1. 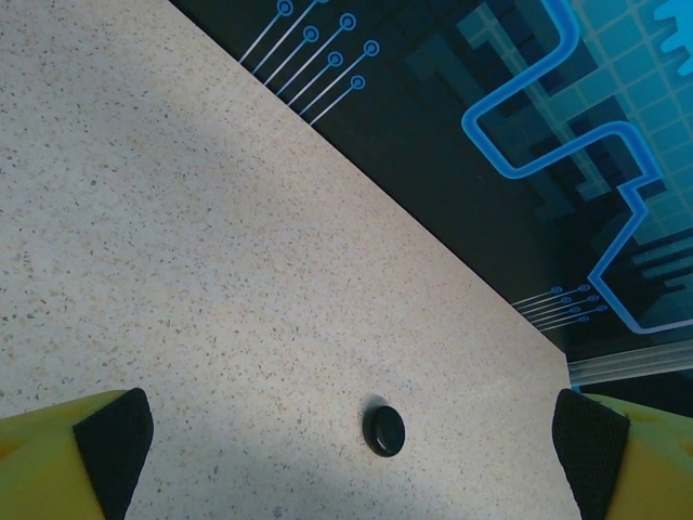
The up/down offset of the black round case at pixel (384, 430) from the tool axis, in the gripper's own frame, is 26.5 cm down.
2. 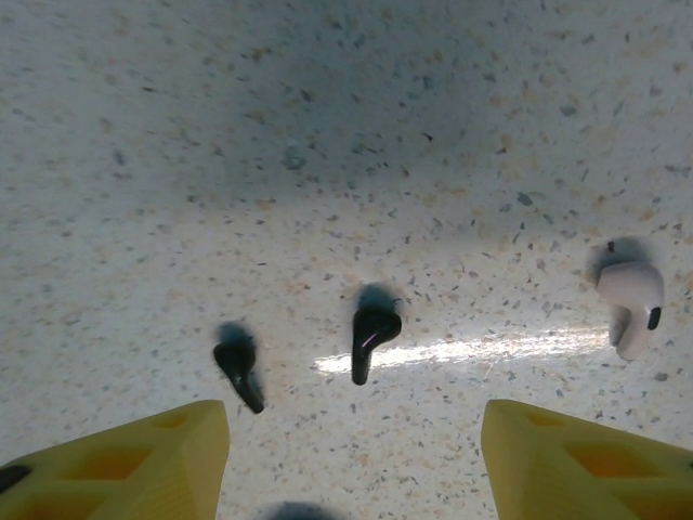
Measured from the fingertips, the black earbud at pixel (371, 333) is 4.7 cm away.
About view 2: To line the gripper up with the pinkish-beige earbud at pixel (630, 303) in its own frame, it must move 0.9 cm up.
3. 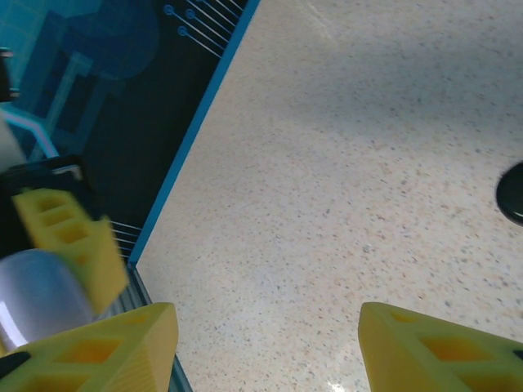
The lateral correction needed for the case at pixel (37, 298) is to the left.
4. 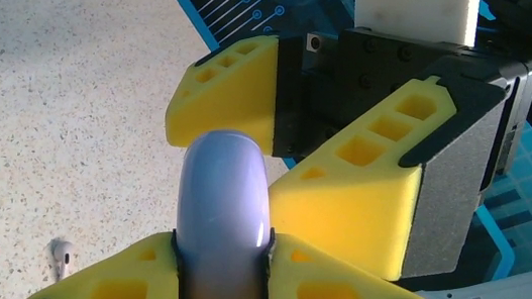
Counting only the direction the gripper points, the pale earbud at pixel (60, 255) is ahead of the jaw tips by 15.3 cm.
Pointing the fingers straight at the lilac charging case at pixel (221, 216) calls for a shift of 0.1 cm left and 2.0 cm up.
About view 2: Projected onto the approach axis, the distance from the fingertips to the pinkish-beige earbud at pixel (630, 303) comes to 3.5 cm.
